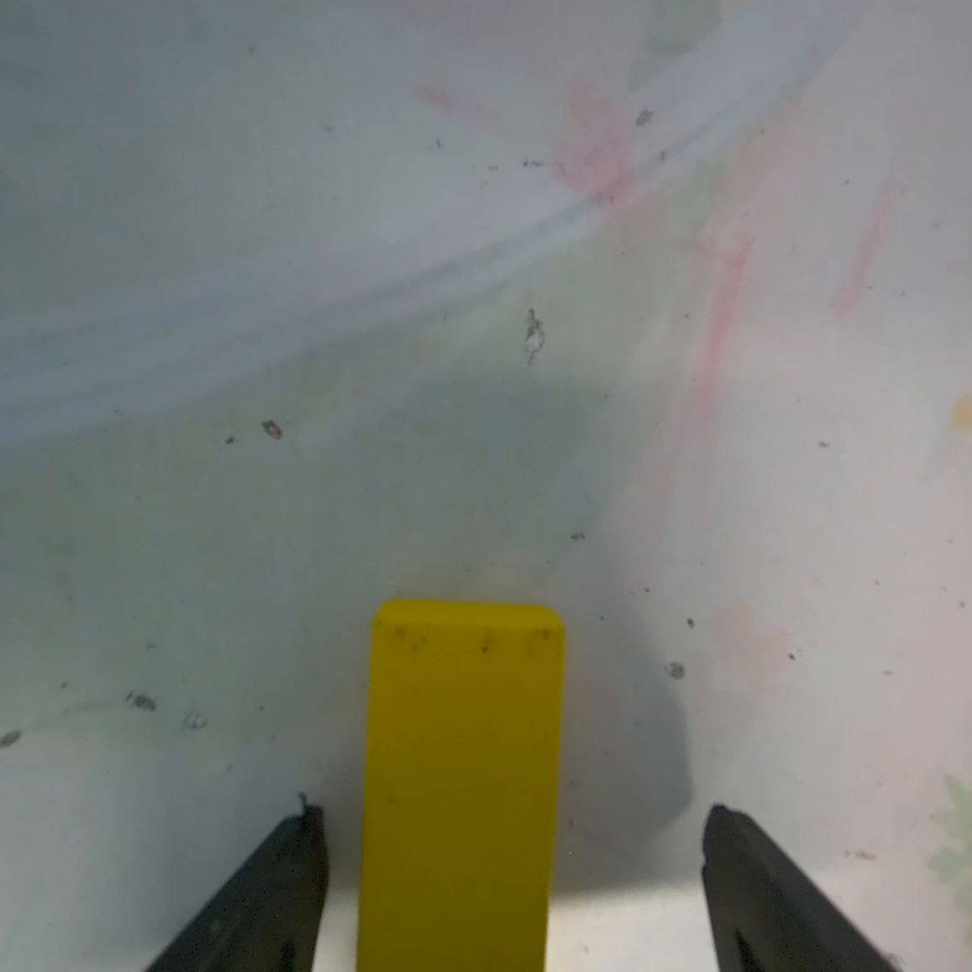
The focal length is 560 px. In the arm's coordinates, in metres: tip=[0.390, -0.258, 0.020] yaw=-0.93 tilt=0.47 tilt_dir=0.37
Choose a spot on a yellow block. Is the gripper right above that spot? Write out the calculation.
Yellow block: pixel (461, 750)
Going straight down, the gripper lands at: (515, 819)
Error right in the image ≈ -0.009 m
Error up in the image ≈ 0.016 m
Image right, in the arm's axes = (cos(yaw), sin(yaw)) = (cos(-0.93), sin(-0.93)) = (0.598, -0.802)
Image up, in the arm's axes = (-sin(yaw), cos(yaw)) = (0.802, 0.598)
Move = error right · image right + error up · image up = -0.009 · (0.598, -0.802) + 0.016 · (0.802, 0.598) = (0.007, 0.017) m
Goal = tip + move = (0.390, -0.258) + (0.007, 0.017) = (0.397, -0.241) m
Length of the move = √(0.007² + 0.017²) = 0.018 m
Lined up (within 0.02 m)? 0.018 < 0.02, so yes
